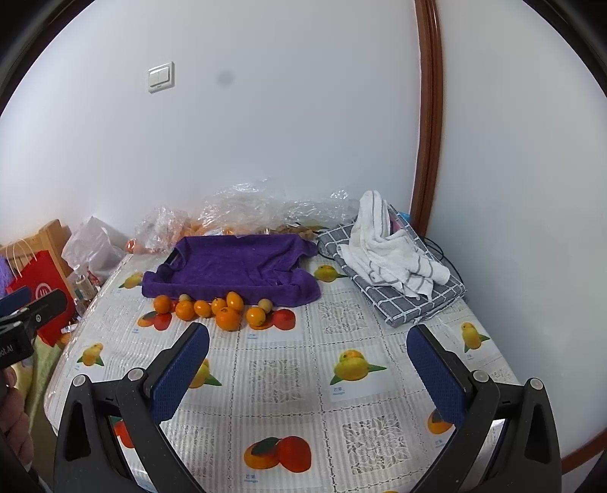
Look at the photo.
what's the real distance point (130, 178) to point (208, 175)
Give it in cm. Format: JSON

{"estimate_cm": 29.3}

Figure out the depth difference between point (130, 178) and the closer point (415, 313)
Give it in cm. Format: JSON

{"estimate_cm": 19.0}

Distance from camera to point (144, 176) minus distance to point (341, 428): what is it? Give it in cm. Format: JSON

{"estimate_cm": 33.9}

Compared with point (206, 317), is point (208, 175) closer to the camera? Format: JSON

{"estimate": false}

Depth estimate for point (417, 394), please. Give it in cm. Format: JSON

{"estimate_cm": 27.0}

